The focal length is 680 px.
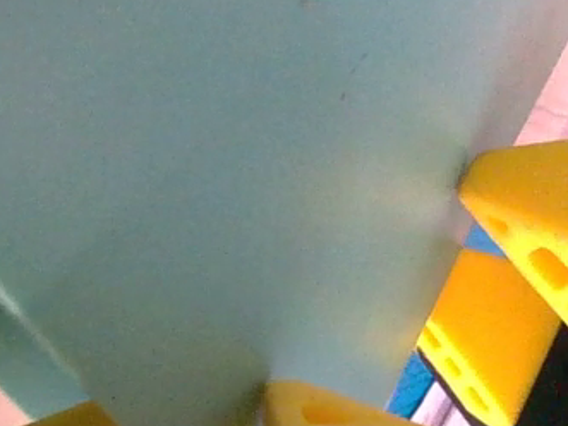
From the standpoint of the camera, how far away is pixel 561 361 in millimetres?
218

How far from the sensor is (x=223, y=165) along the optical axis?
0.082 m

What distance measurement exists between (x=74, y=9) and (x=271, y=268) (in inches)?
2.03

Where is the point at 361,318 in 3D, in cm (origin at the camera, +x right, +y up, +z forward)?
(1.5, -2.0, 13.6)

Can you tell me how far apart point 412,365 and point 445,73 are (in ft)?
0.680

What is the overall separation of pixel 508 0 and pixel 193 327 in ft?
0.405

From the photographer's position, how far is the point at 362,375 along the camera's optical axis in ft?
0.473

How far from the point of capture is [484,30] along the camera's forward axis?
0.511 ft

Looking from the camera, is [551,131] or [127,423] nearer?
[127,423]

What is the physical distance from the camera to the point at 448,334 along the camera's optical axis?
218 millimetres

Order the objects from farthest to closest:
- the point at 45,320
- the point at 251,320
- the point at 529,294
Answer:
1. the point at 529,294
2. the point at 251,320
3. the point at 45,320

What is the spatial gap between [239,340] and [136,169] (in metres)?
0.035

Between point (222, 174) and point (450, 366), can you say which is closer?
point (222, 174)

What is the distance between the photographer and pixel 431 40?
0.129m

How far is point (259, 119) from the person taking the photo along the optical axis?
0.086 metres

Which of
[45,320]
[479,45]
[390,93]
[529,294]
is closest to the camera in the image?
[45,320]

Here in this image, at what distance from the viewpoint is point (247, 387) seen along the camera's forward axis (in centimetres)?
9.9

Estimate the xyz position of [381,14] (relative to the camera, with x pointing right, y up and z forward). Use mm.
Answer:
(15, 32, 107)

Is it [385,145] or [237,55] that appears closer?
[237,55]

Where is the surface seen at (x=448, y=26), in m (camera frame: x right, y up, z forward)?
(0.032, 0.037, 0.135)

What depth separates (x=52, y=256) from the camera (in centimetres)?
6.1

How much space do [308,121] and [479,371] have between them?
0.143 m

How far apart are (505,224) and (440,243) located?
0.018 meters
